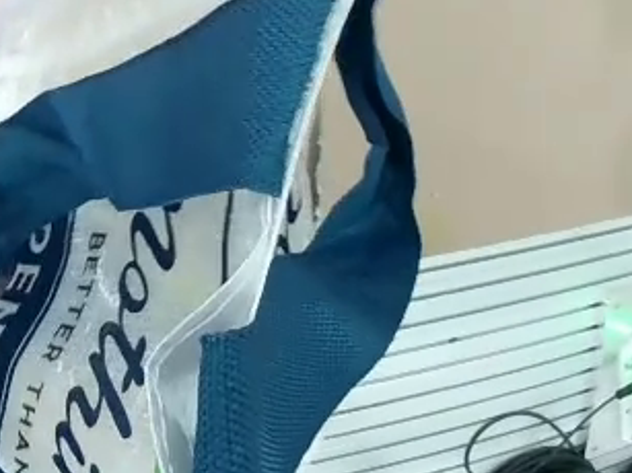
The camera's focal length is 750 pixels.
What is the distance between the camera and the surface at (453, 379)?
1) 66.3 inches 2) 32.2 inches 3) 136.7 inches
2
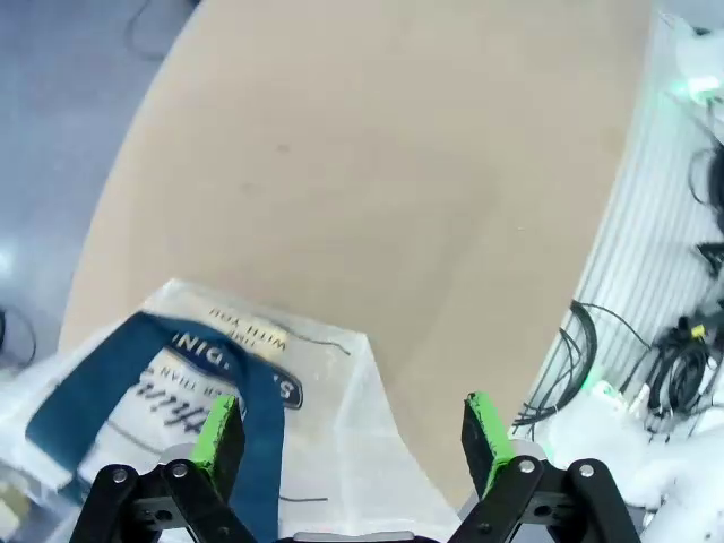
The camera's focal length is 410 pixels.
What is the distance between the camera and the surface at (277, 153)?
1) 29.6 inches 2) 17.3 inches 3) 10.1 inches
2
